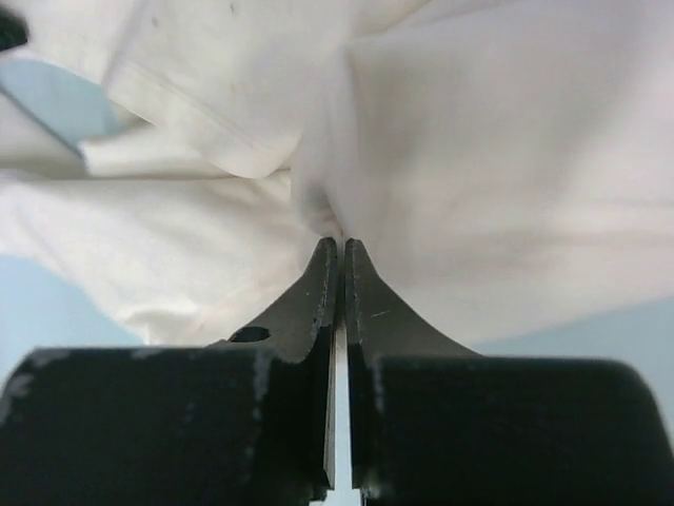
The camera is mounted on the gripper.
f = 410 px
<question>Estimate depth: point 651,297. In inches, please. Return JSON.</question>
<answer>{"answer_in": 7.6}</answer>
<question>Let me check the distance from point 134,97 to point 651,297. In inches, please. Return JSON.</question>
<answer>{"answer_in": 10.7}</answer>
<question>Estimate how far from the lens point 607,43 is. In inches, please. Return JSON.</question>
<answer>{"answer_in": 6.6}</answer>
